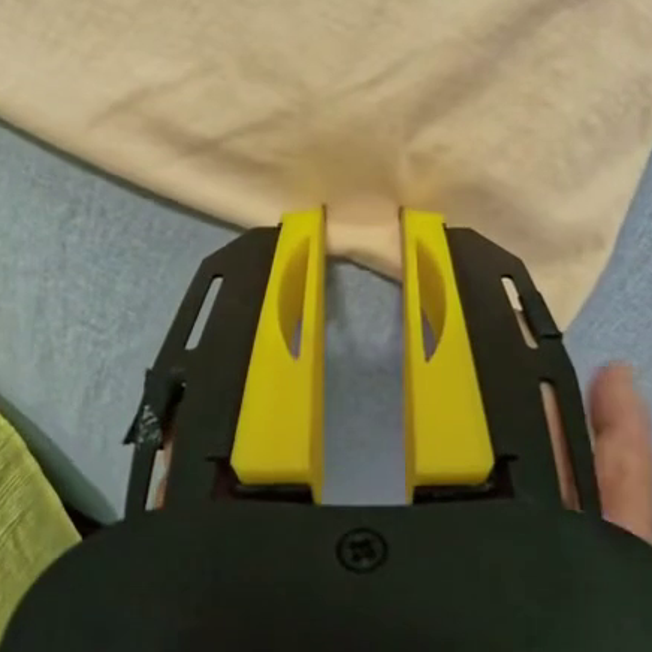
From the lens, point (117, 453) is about 0.305 meters away.
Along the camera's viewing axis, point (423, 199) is 0.158 meters out.
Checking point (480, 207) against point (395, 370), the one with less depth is point (480, 207).
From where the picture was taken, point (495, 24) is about 0.116 meters away.
